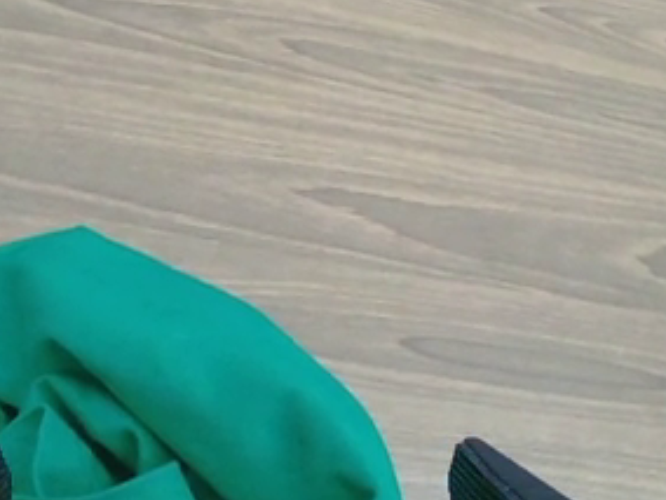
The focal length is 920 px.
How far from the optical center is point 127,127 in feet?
1.404

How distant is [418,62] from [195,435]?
313 mm

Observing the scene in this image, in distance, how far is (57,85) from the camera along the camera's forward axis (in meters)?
0.427

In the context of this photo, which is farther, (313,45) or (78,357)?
(313,45)

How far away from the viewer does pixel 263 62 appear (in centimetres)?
47.9

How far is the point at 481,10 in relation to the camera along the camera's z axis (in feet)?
1.836

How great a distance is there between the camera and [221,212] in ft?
1.383

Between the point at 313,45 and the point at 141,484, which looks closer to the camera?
the point at 141,484

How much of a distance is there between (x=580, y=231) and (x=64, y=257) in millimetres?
287

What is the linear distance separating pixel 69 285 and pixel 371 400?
15.5 cm

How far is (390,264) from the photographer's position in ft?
1.443

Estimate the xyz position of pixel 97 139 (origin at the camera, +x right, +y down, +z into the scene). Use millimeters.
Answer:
(-108, -50, 419)

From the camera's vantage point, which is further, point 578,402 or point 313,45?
point 313,45

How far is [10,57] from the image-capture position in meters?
0.427

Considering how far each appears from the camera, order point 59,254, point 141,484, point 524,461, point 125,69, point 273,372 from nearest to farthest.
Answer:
point 141,484, point 273,372, point 59,254, point 524,461, point 125,69

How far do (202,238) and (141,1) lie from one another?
0.140m

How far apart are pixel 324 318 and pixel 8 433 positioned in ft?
0.572

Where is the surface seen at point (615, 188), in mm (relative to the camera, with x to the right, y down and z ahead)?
(153, -32, 519)

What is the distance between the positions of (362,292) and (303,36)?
15.3 cm

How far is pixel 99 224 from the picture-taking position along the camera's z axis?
1.301 feet

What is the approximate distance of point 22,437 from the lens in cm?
26.2

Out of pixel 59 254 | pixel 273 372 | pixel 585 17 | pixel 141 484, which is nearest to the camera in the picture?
pixel 141 484

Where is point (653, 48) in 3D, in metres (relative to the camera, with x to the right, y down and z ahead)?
(0.196, -0.123, 0.596)
